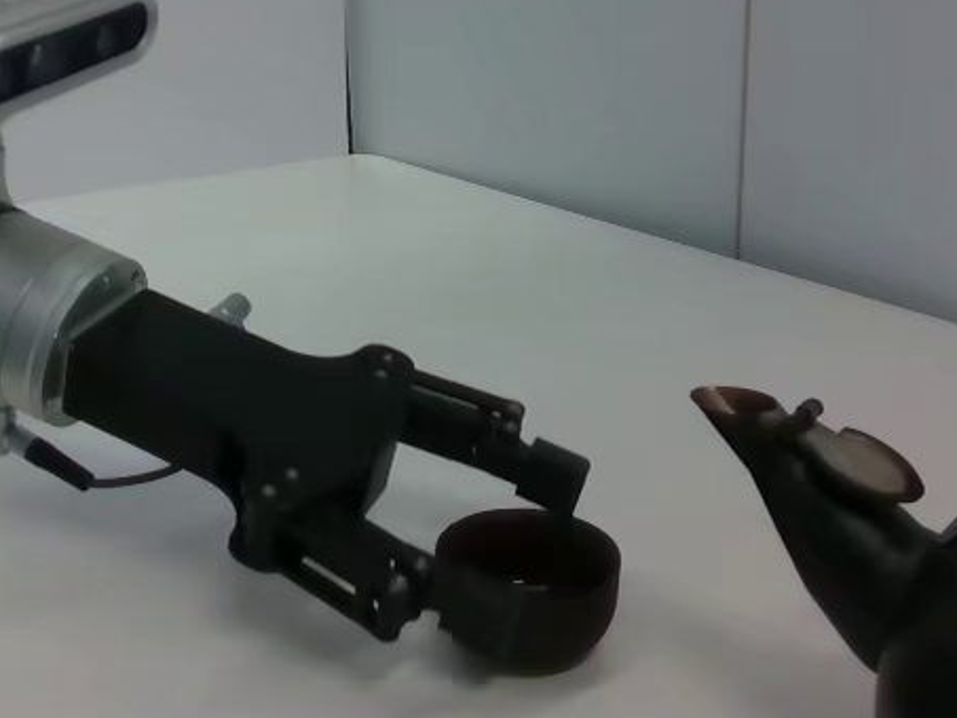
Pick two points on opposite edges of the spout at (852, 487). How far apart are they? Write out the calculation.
Real size ~ 3.2 cm
Endpoints: (778, 533), (901, 458)
Apparent size = sqrt((901 - 778)**2 + (533 - 458)**2) = 144 px
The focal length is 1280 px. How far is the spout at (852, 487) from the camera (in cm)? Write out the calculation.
Distance = focal length * real size / apparent size = 1280 * 3.2 / 144 = 28.4 cm
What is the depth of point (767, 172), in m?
0.691
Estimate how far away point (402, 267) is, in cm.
72.6
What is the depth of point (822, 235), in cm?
67.0
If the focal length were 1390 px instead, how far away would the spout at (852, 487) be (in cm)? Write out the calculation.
Distance = focal length * real size / apparent size = 1390 * 3.2 / 144 = 30.9 cm
